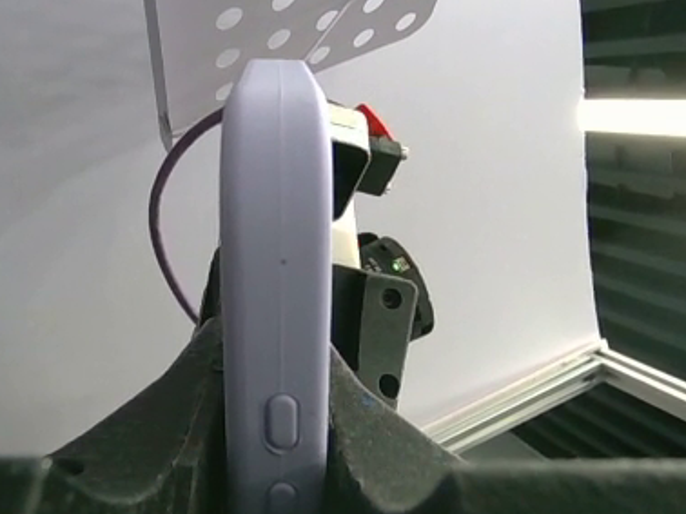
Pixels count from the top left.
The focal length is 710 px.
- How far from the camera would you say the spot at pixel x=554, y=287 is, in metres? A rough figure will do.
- 0.95 m.
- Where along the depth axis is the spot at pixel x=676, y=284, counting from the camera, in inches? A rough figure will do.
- 105 in.
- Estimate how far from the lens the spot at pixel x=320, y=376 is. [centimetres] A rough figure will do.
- 8 cm.
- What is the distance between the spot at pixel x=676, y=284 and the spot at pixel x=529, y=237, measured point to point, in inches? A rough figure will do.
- 80 in.
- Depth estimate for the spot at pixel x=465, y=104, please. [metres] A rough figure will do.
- 0.82 m.
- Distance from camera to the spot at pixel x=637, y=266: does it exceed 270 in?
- No.
